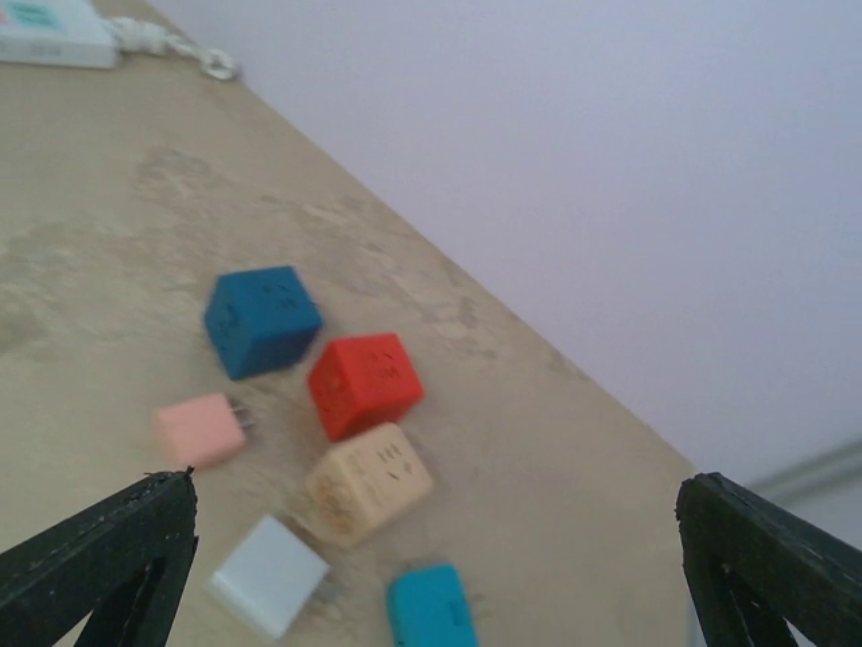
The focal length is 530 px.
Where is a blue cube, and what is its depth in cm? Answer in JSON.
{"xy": [260, 320], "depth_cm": 36.2}
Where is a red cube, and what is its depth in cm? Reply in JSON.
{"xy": [364, 384], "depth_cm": 37.5}
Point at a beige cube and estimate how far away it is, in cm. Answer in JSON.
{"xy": [367, 483], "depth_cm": 33.1}
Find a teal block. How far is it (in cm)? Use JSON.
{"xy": [431, 607], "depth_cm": 34.7}
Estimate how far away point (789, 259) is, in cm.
47.2
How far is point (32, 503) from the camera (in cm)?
28.7
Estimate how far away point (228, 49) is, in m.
0.609
